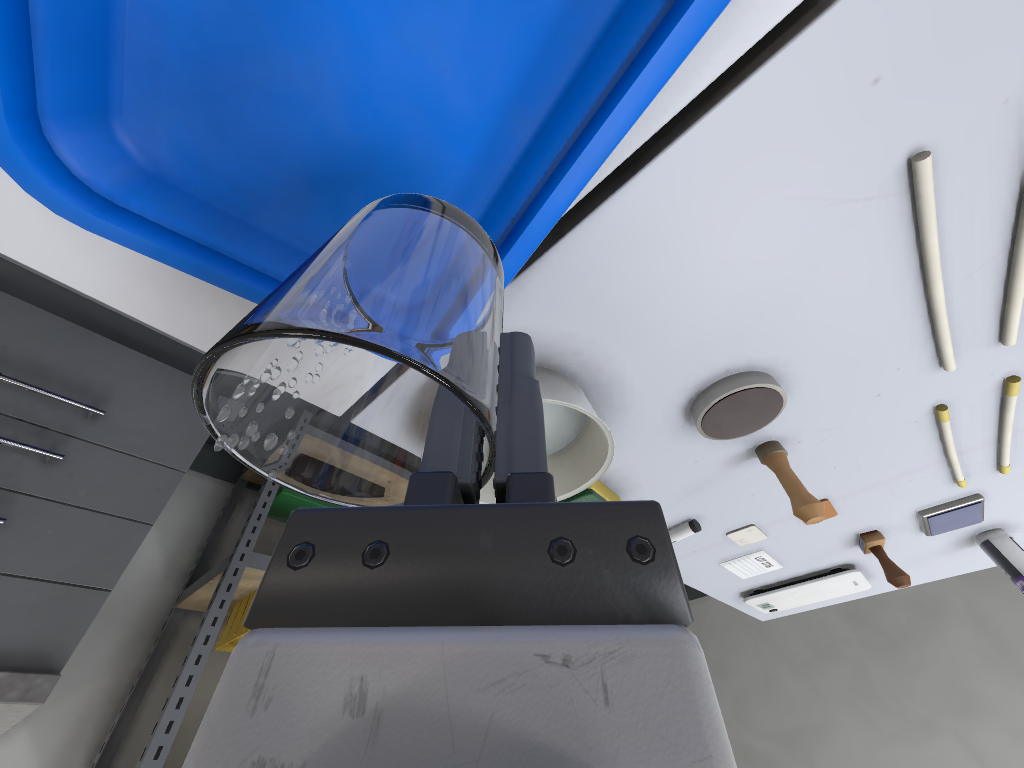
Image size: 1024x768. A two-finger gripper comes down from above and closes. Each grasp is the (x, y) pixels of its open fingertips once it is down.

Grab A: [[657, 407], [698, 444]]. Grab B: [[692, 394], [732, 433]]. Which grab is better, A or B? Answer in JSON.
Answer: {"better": "B", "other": "misses"}

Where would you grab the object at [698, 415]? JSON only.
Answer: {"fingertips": [[688, 425], [783, 379]]}

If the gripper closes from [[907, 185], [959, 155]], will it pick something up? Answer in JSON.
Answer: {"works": false, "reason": "off_balance"}

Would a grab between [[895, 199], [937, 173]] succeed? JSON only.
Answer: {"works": false, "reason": "off_balance"}

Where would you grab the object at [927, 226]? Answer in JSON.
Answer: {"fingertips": [[907, 299], [955, 274]]}

